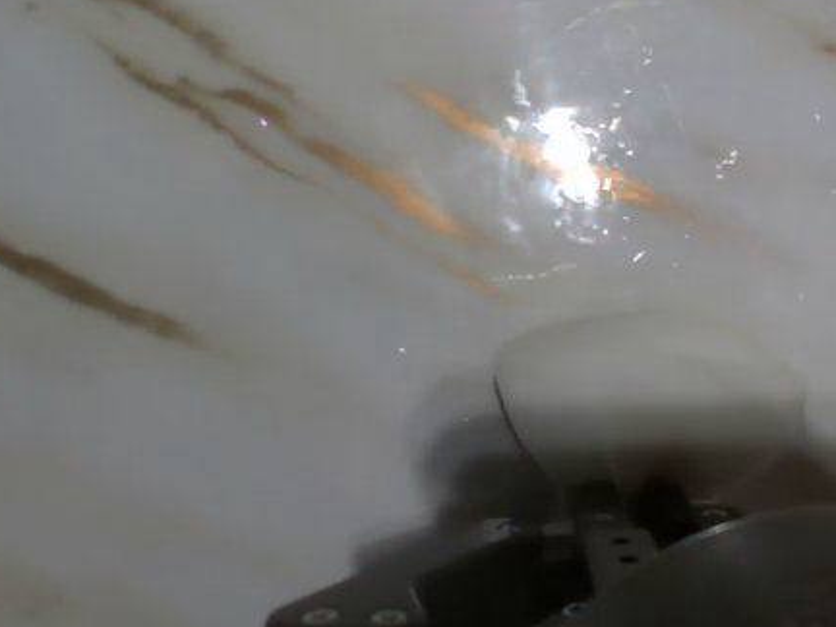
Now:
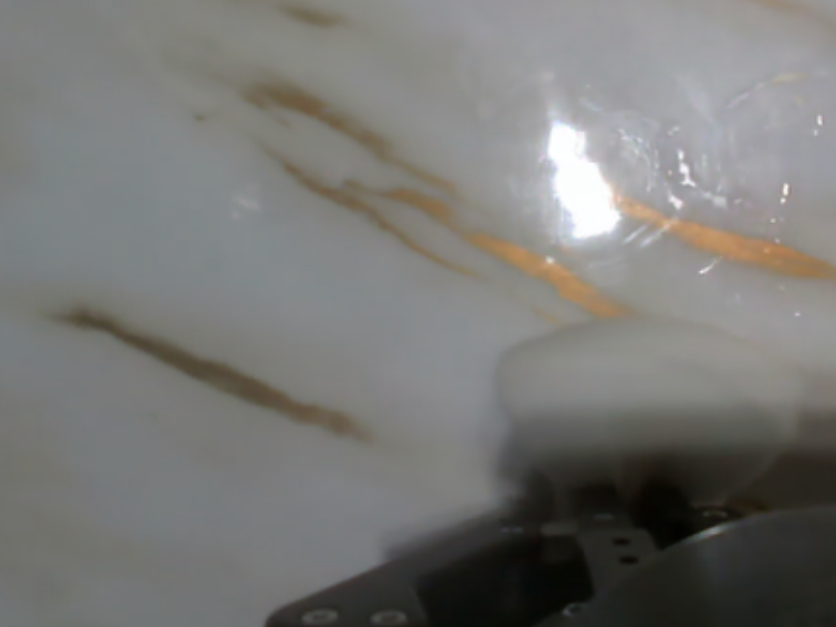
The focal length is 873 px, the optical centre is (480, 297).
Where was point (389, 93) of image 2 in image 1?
out of view
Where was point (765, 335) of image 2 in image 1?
[588, 255]
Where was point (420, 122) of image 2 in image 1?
[261, 25]
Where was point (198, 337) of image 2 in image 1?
[22, 232]
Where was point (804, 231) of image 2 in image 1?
[629, 156]
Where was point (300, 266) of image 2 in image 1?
[132, 164]
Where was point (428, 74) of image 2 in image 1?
out of view
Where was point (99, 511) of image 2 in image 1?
out of view
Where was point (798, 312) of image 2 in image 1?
[620, 234]
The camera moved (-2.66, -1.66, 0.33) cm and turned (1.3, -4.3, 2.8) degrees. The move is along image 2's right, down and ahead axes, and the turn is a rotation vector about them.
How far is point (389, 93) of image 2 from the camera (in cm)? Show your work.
In image 1: out of view, so can't triangulate
Depth by eye ~ 22.6 cm
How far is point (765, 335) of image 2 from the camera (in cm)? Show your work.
In image 1: (588, 255)
Lens distortion: small
Without the rotation = (588, 255) rotated by (-1.3, 4.3, -2.8) degrees = (653, 268)
Shift in x = 653 - 765 = -112 px
Pixels from centre = 653 - 480 = 173 px
Depth = (focal length * move right - pixels from centre * move ahead) / shift = (873 * (-2.66) - 173 * 0.33) / (-112) = (-2322.18 - 57.09) / (-112) = -2379.27 / (-112) = 21.2 cm
